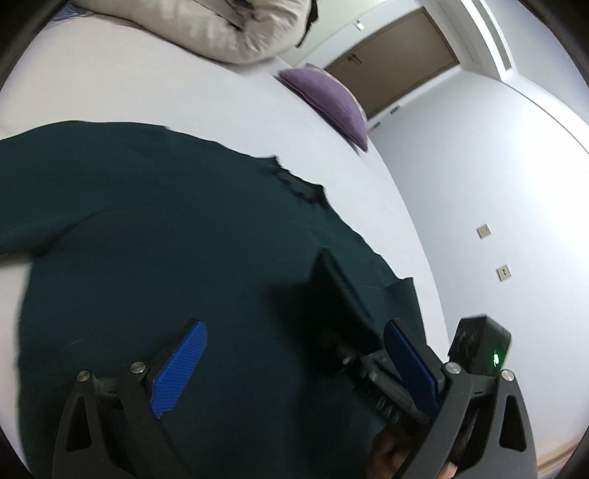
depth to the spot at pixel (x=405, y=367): 0.084 metres.
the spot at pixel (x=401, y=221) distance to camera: 0.719 metres.
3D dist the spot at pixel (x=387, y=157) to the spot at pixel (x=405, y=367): 2.401 metres.
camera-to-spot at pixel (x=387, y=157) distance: 2.039 metres.
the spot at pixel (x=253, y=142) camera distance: 0.300 metres.
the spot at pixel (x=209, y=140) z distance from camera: 0.223 metres.
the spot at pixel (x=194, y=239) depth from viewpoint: 0.160 metres.
